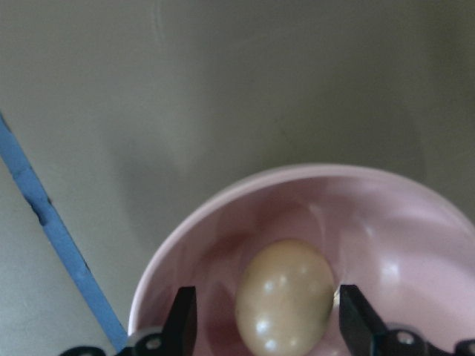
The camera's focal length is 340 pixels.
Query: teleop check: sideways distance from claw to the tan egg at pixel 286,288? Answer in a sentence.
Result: The lateral move that lines the hand up with the tan egg at pixel 286,288 is 0.7 centimetres right.
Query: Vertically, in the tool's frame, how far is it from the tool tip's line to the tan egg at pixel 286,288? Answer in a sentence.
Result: The vertical component of the tan egg at pixel 286,288's offset from the gripper axis, in the wrist image, is 1.4 centimetres up.
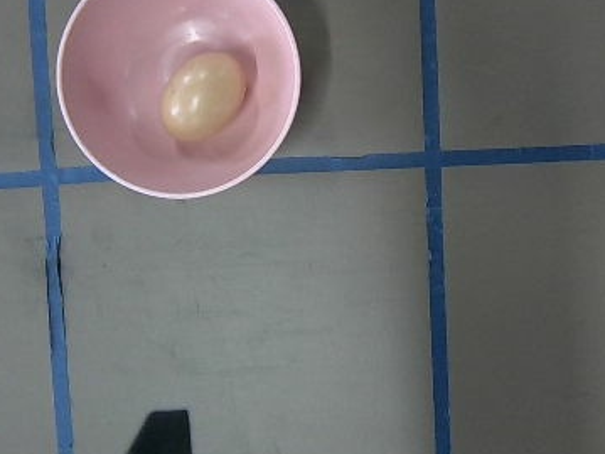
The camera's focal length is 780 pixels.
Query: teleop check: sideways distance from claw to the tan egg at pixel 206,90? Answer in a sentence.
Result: The lateral move that lines the hand up with the tan egg at pixel 206,90 is 10.5 centimetres left.
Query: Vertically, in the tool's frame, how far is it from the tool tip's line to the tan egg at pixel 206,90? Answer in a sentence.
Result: The vertical component of the tan egg at pixel 206,90's offset from the gripper axis, in the wrist image, is 5.7 centimetres up.
